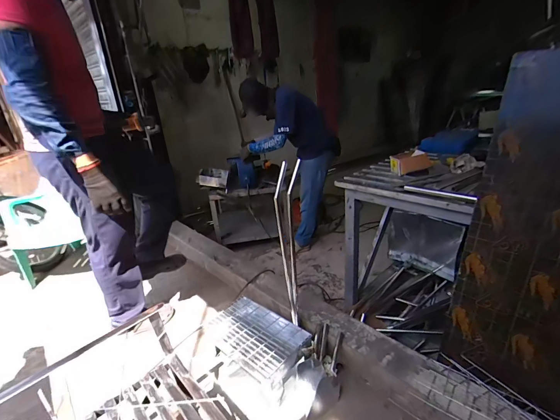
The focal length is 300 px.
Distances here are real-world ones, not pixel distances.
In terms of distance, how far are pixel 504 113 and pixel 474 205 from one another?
0.293 m

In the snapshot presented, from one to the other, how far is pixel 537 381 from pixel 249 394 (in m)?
0.946

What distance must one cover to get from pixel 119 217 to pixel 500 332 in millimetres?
1420

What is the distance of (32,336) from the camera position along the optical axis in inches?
60.92

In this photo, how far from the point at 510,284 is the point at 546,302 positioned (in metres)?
0.092

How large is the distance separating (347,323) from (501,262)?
0.586 metres

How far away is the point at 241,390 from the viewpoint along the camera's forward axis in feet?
3.702

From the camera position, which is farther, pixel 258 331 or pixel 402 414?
pixel 258 331

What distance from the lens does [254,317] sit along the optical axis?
4.153 ft

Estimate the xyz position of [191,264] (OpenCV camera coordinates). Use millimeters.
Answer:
(-548, 338, 1882)

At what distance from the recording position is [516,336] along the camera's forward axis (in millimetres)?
960

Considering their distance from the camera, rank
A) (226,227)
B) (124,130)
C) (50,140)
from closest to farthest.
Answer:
(50,140) → (124,130) → (226,227)

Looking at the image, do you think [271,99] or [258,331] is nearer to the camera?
[258,331]

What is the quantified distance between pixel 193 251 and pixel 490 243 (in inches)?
58.63

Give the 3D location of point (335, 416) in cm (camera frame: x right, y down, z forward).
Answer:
(18.2, 68.2, 100.5)

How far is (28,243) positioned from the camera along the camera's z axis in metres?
2.112

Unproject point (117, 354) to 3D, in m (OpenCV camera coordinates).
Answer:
(-0.647, 0.575, 1.211)

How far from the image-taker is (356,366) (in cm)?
114.0

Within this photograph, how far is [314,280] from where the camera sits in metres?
2.193

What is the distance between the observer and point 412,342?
4.436ft

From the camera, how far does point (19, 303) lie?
184.3cm

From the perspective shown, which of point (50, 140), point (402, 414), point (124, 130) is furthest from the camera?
point (124, 130)

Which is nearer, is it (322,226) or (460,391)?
(460,391)
